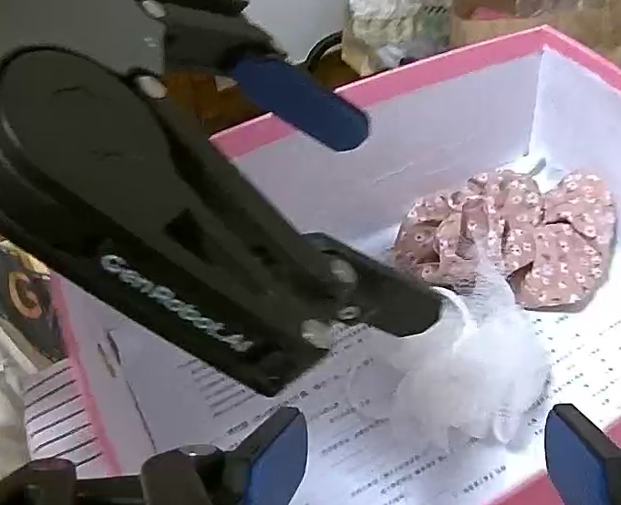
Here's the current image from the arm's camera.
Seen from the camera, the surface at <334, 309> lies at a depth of 149 mm.
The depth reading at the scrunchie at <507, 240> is 329 mm.
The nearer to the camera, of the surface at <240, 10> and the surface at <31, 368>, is the surface at <240, 10>.
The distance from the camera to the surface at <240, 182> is 147 mm.
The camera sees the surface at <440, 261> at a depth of 319 mm.
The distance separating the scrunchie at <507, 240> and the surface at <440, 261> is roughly 39 mm.
